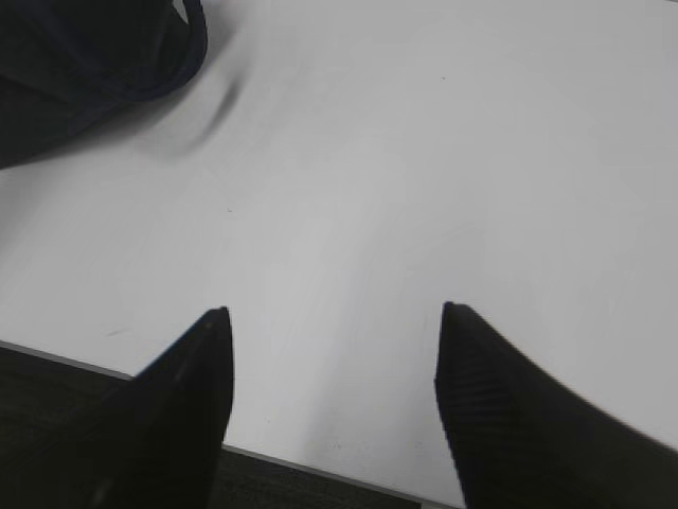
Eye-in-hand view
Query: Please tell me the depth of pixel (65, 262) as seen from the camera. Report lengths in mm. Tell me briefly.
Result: It's 379 mm away.
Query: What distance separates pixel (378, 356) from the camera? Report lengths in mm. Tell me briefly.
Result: 347 mm.
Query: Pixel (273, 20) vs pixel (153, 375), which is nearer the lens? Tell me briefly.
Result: Pixel (153, 375), I think.
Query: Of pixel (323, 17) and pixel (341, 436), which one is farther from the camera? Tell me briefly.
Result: Pixel (323, 17) is the farther one.
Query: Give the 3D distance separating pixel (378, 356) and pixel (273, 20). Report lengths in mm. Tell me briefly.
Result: Close to 389 mm.
